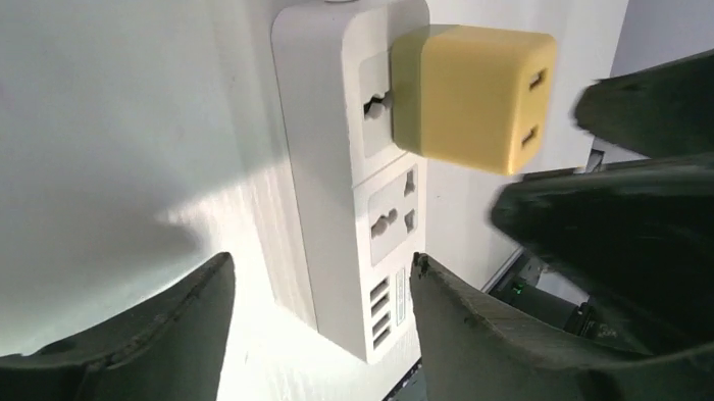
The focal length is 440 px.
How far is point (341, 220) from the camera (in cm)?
16.2
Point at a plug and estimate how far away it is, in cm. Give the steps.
Position in the image: (472, 72)
Edge pixels: (393, 90), (546, 106)
Apparent span = sqrt((546 - 393)**2 + (106 - 90)**2) = 154 px
Real span ~ 4.8 cm
Distance = focal length * real span / apparent span = 440 * 4.8 / 154 = 13.7 cm
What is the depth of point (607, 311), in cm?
9.4
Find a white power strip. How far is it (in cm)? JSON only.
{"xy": [358, 177], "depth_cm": 15.1}
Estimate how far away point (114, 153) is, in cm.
11.8
